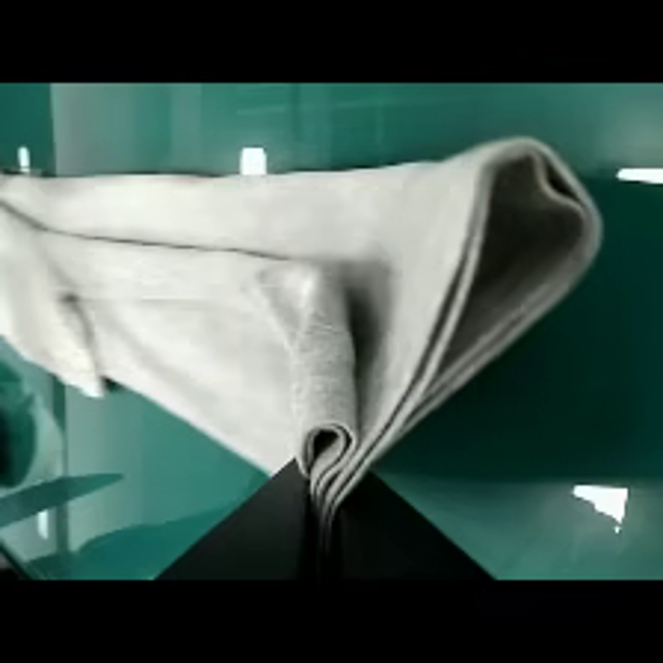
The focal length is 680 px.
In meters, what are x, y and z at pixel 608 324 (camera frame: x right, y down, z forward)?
(0.088, -0.012, 0.186)

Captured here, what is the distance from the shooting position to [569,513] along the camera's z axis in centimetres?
20.2

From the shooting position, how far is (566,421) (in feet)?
0.647

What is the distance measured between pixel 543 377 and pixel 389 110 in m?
0.094

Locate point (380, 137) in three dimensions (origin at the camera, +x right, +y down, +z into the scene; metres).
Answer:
(0.029, -0.073, 0.213)

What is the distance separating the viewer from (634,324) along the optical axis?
0.182 metres

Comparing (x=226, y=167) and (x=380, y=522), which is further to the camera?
(x=226, y=167)

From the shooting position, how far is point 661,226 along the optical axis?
0.572 feet

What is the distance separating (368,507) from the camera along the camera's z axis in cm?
12.9

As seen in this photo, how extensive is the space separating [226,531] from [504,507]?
12.2 centimetres

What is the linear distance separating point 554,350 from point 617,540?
5.7cm

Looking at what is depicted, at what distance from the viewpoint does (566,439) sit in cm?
19.8

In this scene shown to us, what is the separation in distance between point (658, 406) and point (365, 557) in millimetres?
114

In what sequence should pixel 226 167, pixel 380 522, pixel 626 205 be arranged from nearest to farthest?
pixel 380 522
pixel 626 205
pixel 226 167

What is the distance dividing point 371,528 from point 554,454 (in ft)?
0.338

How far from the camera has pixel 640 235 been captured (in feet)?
0.582

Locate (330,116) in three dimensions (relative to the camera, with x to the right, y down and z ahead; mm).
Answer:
(14, -82, 222)

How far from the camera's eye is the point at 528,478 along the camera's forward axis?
206 mm

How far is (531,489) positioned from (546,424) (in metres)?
0.021

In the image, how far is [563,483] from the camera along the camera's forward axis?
0.659ft

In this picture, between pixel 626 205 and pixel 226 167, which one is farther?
pixel 226 167

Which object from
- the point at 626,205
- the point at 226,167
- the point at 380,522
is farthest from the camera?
the point at 226,167
